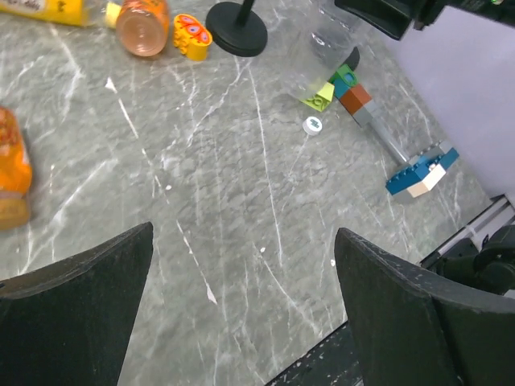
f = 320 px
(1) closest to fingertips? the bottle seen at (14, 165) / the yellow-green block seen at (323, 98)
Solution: The bottle.
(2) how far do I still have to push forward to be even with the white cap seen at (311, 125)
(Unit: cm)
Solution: Roughly 33.0 cm.
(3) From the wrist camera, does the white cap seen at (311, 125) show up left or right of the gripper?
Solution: Right.
